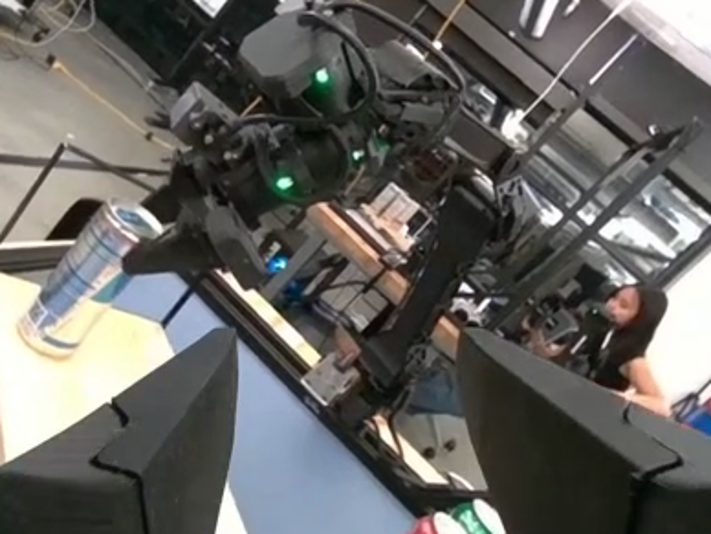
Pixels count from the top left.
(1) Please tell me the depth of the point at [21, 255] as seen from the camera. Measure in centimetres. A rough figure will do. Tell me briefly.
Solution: That's 54 cm.
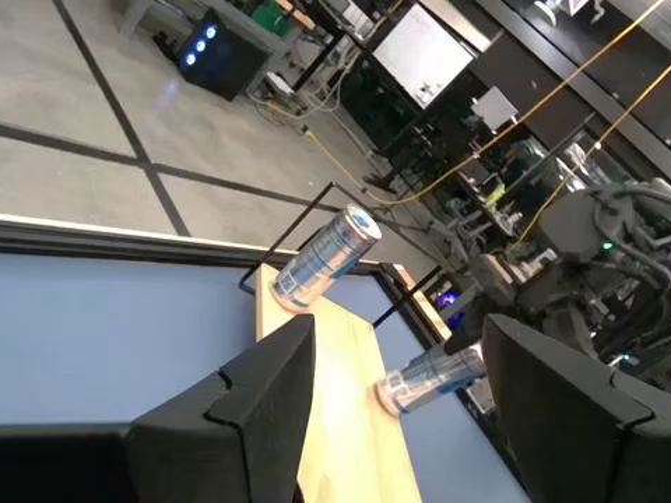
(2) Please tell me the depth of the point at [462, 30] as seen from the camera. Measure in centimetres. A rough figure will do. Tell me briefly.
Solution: That's 347 cm.
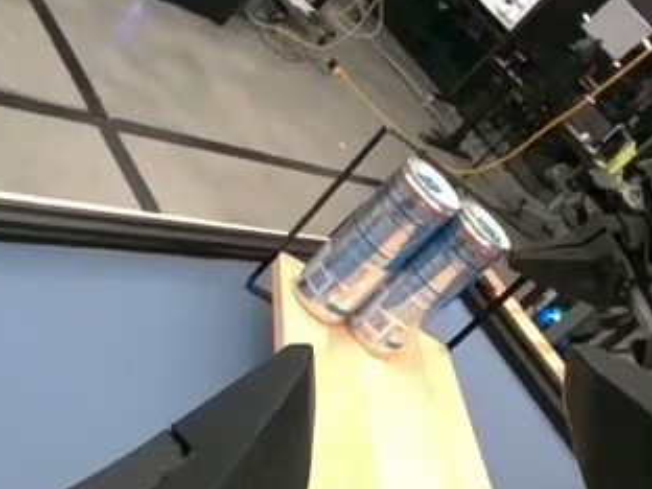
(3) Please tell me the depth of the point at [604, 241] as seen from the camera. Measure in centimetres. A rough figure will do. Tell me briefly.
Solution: That's 48 cm.
